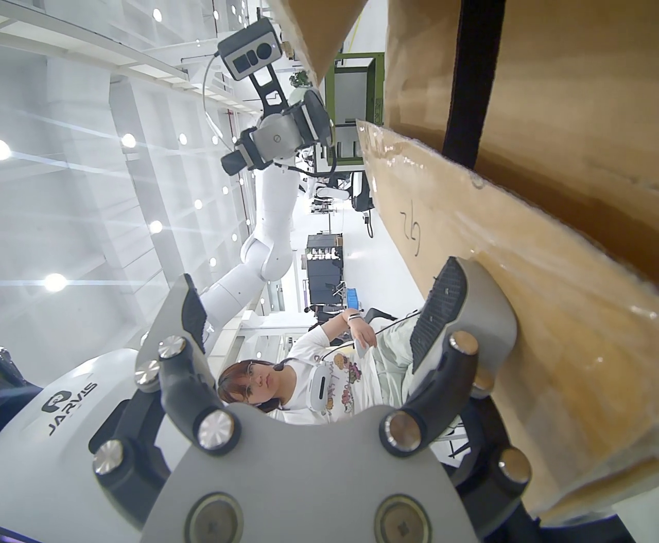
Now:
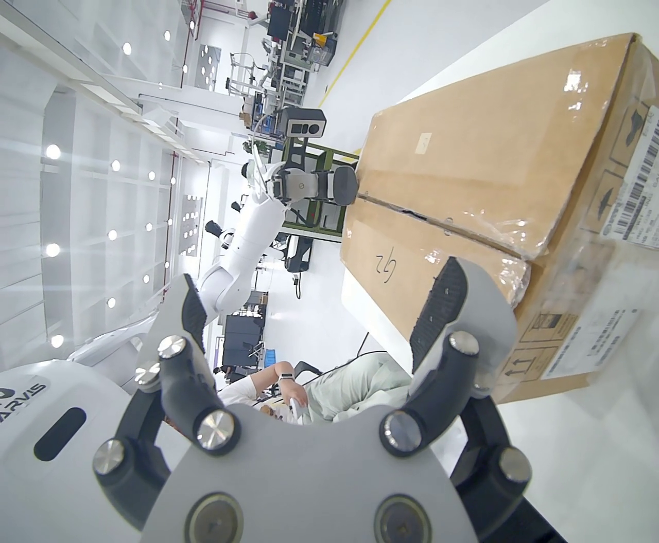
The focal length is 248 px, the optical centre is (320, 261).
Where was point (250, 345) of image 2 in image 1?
[332, 286]
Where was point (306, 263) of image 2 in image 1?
[372, 200]
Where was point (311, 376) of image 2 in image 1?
[384, 323]
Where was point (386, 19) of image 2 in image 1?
out of view
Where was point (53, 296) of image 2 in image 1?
[168, 264]
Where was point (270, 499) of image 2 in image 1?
on the gripper
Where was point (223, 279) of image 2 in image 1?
[261, 250]
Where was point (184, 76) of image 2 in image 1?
[217, 24]
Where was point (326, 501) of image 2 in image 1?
on the gripper
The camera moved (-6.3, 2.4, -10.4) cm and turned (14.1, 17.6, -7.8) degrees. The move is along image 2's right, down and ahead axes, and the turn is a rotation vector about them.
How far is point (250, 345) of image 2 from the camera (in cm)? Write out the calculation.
In image 1: (332, 286)
Lens distortion: small
With the camera's turn undone = (332, 286) rotated by (-14.1, -17.6, 7.8) degrees = (244, 349)
Shift in x = 244 - 250 = -6 px, too small to triangulate
Estimated depth: about 529.3 cm
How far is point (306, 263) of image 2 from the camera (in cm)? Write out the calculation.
In image 1: (372, 200)
Lens distortion: small
With the camera's turn undone = (372, 200) rotated by (-14.1, -17.6, 7.8) degrees = (298, 265)
Shift in x = 298 - 306 = -8 px, too small to triangulate
Estimated depth: about 337.5 cm
